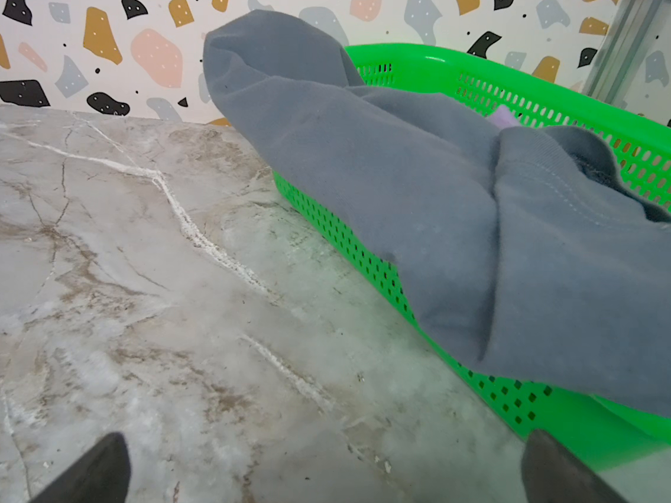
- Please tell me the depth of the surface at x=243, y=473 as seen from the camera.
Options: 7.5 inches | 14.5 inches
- 7.5 inches
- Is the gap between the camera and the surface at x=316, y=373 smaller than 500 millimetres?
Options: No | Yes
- Yes
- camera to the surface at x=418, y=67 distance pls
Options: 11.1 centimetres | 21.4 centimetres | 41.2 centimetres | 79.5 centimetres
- 41.2 centimetres
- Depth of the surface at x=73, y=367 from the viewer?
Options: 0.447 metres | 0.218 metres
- 0.218 metres
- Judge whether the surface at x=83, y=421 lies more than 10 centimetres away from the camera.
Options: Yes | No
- Yes
